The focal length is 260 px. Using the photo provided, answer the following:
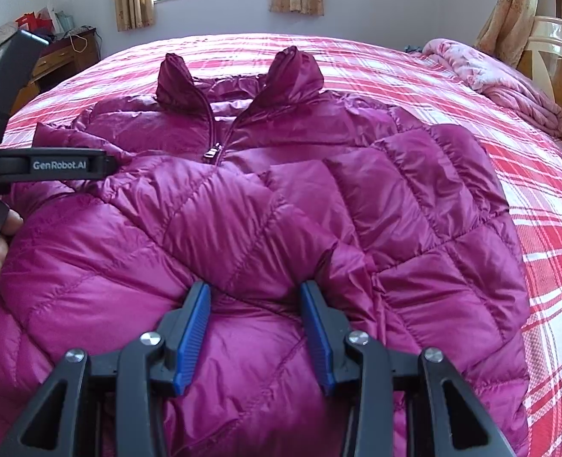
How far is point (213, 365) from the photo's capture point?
0.093 metres

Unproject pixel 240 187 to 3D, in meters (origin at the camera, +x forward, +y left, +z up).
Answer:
(0.142, 0.022, 0.022)

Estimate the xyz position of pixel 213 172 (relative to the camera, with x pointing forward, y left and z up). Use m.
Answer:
(0.149, 0.039, 0.033)

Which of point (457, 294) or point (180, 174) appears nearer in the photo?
point (457, 294)

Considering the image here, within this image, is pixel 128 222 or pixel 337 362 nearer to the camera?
pixel 337 362

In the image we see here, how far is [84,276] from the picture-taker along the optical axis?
0.322ft

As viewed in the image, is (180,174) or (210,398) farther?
(180,174)

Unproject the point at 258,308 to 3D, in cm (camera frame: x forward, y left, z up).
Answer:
(11.9, 1.0, -3.8)

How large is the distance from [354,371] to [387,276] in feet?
0.218

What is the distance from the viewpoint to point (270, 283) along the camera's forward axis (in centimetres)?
12.1

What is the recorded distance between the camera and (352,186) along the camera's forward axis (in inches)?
6.07

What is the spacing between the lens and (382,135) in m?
0.201

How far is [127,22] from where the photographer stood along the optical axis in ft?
4.246

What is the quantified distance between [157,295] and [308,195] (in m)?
0.096

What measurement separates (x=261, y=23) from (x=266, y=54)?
1.424 meters

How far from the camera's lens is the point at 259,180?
0.157 meters

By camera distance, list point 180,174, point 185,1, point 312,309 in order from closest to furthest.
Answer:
point 312,309
point 180,174
point 185,1

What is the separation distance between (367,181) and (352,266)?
0.062 meters

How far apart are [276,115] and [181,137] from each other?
8.6 centimetres

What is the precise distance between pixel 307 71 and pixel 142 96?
0.622 ft

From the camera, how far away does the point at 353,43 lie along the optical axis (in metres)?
0.847

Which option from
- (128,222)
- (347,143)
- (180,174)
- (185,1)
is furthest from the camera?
(185,1)

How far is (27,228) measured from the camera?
102 millimetres
